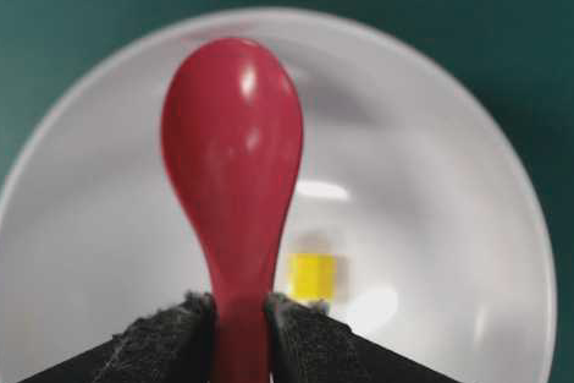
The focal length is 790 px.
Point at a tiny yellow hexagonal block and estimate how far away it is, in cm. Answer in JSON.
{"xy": [312, 272], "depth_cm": 25.3}
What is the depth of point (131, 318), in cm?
26.3
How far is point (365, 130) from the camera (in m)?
0.24
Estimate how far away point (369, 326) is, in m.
0.25
